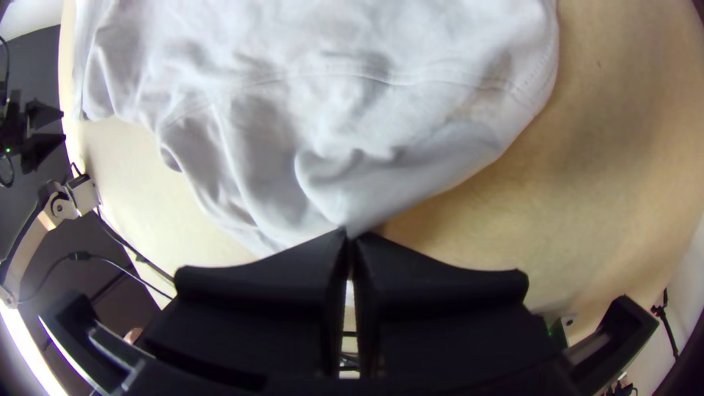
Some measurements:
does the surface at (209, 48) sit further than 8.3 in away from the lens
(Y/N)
N

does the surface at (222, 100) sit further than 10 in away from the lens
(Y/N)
N

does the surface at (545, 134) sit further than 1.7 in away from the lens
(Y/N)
Y

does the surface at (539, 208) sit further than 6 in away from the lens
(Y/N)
N

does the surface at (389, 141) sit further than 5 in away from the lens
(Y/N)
N

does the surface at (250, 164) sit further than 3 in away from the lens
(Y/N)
Y

